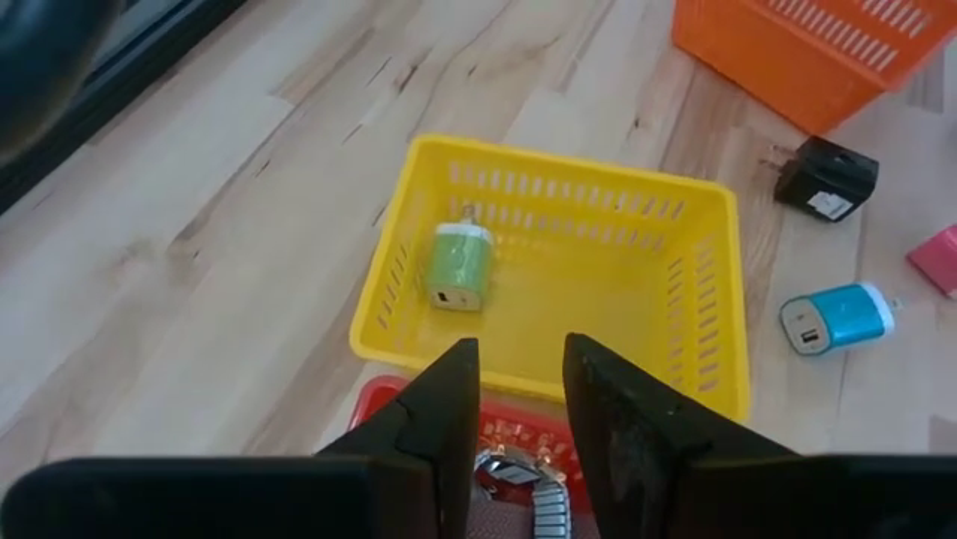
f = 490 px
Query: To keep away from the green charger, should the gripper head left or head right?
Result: right
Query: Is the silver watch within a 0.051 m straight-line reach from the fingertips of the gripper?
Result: no
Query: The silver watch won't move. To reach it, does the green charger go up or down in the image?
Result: down
